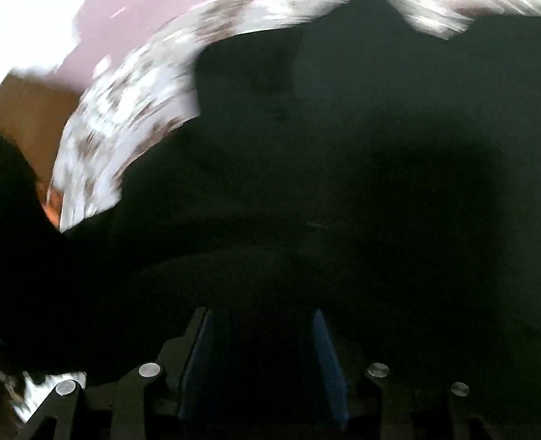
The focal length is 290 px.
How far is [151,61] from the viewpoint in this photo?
0.65 meters

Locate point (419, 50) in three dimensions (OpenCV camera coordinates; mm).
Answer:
(100, -115, 149)

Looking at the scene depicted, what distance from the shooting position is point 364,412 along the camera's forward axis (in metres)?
0.06

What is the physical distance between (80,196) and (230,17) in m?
0.69

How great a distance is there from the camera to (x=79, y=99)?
109.8cm

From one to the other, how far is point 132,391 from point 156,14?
1.12 metres

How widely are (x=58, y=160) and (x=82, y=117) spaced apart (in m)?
0.21

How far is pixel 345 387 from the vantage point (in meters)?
0.07

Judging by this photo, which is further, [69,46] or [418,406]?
[69,46]

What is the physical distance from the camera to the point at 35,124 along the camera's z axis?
35.76 inches

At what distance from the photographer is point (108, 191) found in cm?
40.8

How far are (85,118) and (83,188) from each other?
0.40m

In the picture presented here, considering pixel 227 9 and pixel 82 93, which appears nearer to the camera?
pixel 227 9

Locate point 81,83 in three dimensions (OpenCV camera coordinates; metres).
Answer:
(-0.900, -0.687, 1.063)

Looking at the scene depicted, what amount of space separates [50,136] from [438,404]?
4.688 ft

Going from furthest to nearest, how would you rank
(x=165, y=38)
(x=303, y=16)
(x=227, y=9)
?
1. (x=165, y=38)
2. (x=227, y=9)
3. (x=303, y=16)

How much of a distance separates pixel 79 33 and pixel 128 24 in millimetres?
242

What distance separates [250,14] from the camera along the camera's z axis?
452 mm

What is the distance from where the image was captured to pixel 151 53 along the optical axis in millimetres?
657

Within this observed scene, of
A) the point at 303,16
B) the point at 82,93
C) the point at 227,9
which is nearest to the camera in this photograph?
the point at 303,16

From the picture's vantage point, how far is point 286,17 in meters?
0.41

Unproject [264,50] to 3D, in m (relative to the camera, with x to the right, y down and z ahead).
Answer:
(-0.004, -0.159, 0.235)

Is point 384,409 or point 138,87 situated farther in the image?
point 138,87
